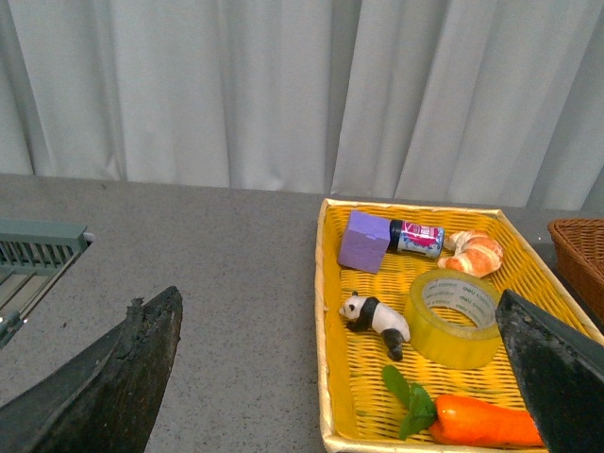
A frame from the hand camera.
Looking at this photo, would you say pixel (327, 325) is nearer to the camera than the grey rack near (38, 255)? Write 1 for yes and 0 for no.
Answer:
1
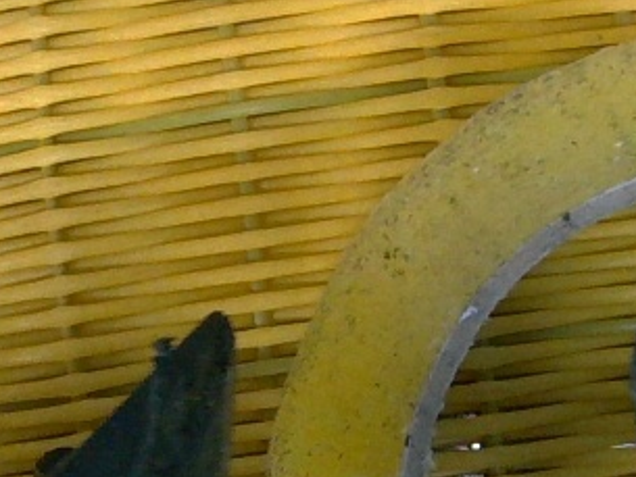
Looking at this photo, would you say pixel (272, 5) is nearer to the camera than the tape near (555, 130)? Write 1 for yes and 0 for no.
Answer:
0
